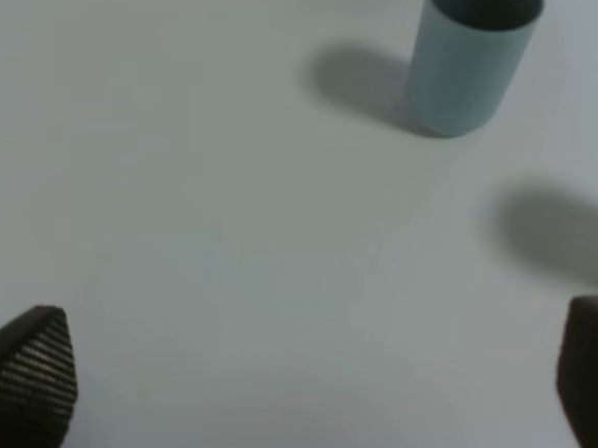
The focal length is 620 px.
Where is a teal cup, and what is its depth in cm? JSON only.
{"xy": [475, 46], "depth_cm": 36.8}
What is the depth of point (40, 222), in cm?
40.2
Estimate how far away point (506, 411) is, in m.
0.341
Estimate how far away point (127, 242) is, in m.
0.395
